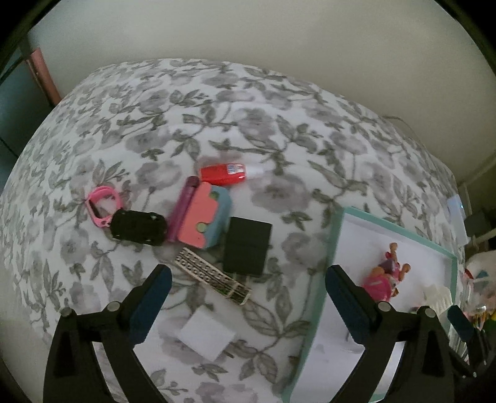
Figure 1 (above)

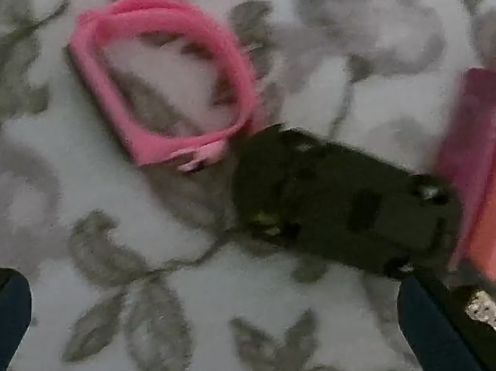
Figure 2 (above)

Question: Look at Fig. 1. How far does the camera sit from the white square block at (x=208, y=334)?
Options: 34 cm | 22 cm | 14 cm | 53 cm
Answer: 14 cm

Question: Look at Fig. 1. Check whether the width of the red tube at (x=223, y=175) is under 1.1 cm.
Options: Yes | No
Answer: No

